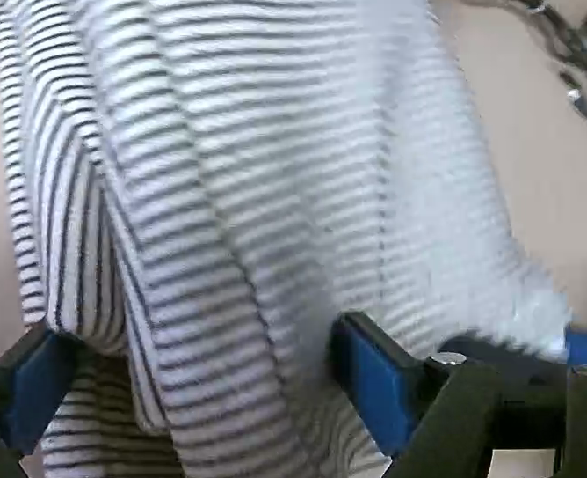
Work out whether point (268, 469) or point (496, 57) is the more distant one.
Given point (268, 469) and point (496, 57), the farther one from the lens is point (496, 57).
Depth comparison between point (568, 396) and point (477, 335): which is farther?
Of point (568, 396) and point (477, 335), the camera is farther from point (477, 335).
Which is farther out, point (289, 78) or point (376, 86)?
Given point (289, 78) and point (376, 86), the farther one from the lens is point (376, 86).
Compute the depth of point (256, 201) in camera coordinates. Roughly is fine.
From the lens, point (256, 201) is about 14 cm away.
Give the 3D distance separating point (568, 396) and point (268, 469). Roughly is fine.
The distance of point (568, 396) from point (268, 469) is about 7 cm.
